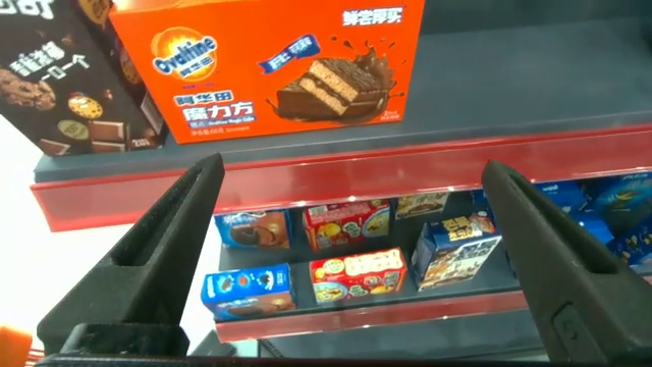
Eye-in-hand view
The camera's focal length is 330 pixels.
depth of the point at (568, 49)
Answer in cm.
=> 27.2 centimetres, roughly.
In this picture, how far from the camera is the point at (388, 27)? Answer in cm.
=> 17.6 centimetres from the camera.
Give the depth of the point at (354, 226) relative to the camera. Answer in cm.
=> About 54.5 centimetres.
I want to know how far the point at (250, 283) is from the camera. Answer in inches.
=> The point at (250, 283) sits about 18.3 inches away.
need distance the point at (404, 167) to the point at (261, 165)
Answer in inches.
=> About 3.7 inches, straight-line.
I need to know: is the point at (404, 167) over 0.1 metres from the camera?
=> Yes.
